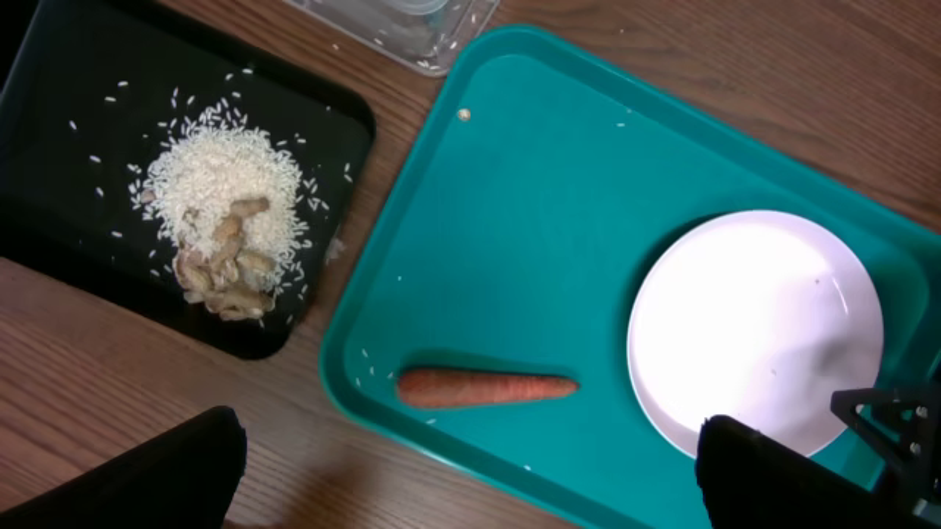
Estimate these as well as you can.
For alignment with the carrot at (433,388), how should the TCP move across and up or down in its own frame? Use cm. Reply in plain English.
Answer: Aligning the claw with the carrot at (433,388) in the gripper frame takes 2.6 centimetres to the left and 14.8 centimetres down.
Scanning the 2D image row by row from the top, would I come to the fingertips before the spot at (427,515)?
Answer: Yes.
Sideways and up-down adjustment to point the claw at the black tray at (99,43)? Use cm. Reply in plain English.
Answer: Needs 25.8 centimetres to the left and 6.7 centimetres up to point at the black tray at (99,43).
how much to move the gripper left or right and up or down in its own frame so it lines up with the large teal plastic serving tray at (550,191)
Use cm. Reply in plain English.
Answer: The in-plane displacement from the gripper axis to the large teal plastic serving tray at (550,191) amounts to 5.7 centimetres to the right and 3.1 centimetres down.
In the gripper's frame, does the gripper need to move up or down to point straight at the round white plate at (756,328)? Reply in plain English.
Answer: To aim directly at the round white plate at (756,328), the end effector must shift, in its own frame, down.
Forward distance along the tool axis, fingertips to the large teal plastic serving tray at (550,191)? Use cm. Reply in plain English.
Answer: Approx. 26.3 centimetres.
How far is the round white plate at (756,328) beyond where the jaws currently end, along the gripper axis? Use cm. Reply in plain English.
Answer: Around 22.7 centimetres to go.
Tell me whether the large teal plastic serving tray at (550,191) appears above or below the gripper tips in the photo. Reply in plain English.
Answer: The large teal plastic serving tray at (550,191) appears above the gripper tips in the photo.
